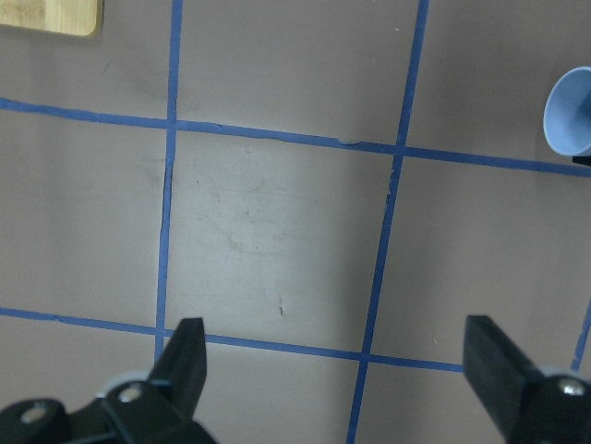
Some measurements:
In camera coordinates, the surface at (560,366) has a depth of 49cm.
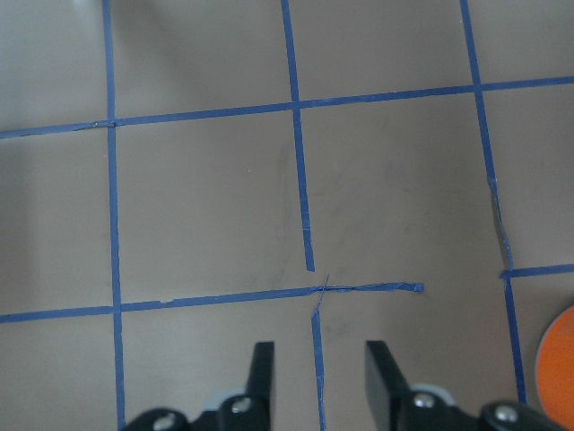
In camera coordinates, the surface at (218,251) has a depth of 52cm.
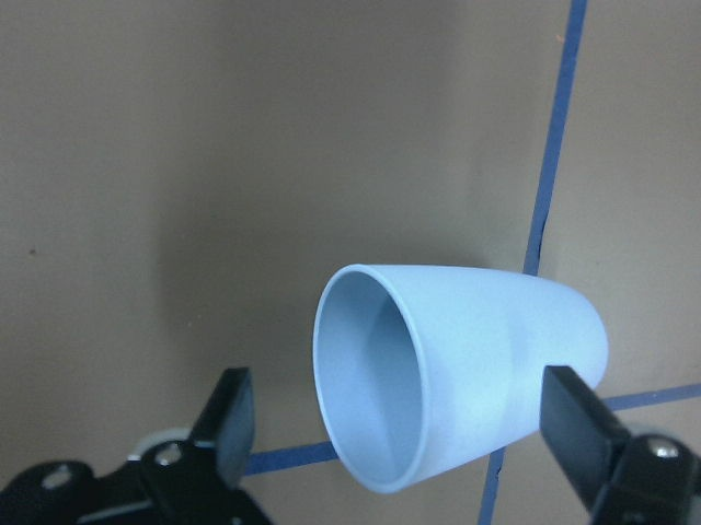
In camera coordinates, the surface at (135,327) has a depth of 19cm.
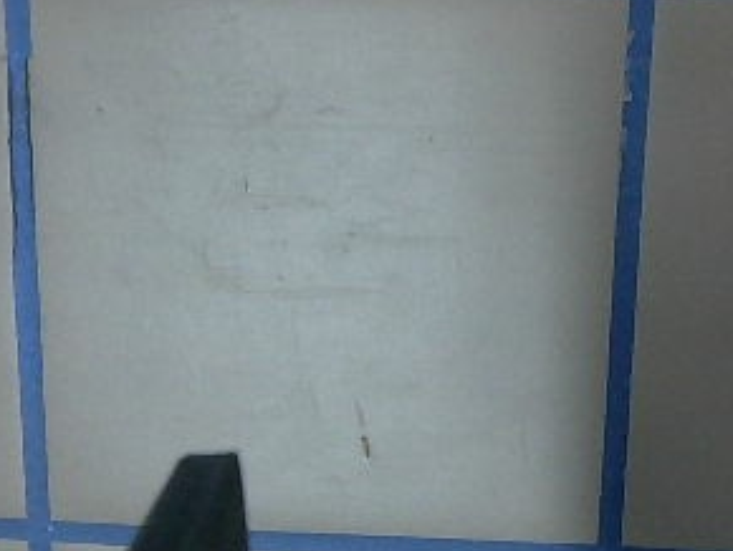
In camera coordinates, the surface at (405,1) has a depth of 44cm.
